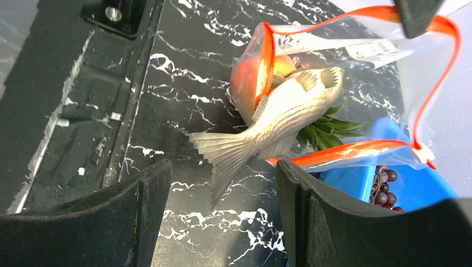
Operator: Exercise: find the lateral displacement from the fingertips to the pale toy fish @ (278, 118).
Robot: 4.3 centimetres right
Operator: Suppose you drive the end effector forward by 10 centimetres. Would you still come up short of the pale toy fish @ (278, 118)?
Robot: no
